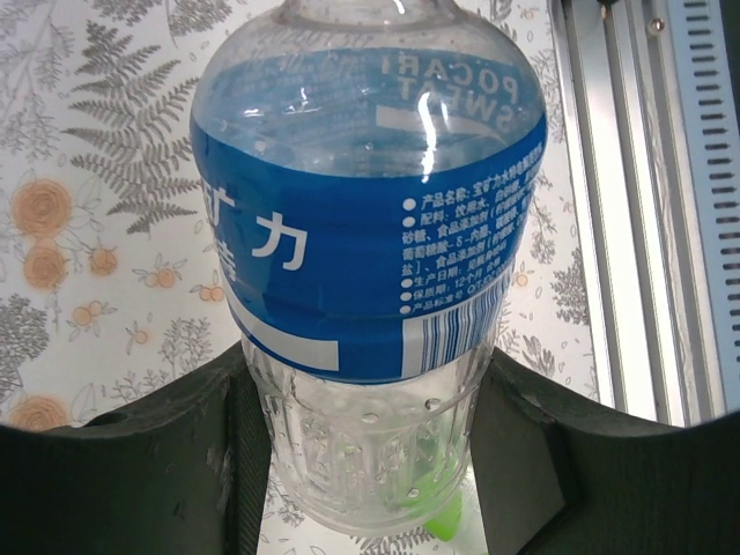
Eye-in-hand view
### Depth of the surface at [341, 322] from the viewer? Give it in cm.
7.3 centimeters.

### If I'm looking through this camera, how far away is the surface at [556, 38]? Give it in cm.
33.2 centimeters.

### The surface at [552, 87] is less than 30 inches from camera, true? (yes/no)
Yes.

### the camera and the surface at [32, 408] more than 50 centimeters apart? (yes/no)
No.

